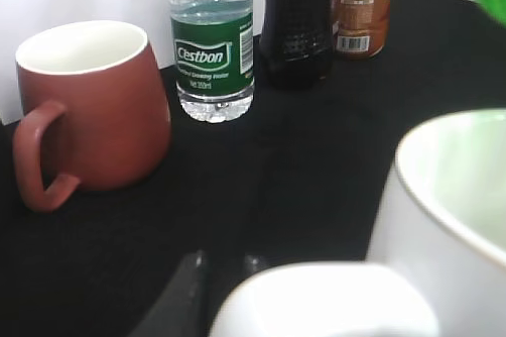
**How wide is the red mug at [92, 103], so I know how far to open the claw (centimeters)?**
Around 9.2 centimeters across.

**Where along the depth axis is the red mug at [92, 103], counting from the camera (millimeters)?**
That's 275 millimeters.

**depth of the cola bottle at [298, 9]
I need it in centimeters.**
About 38.2 centimeters.

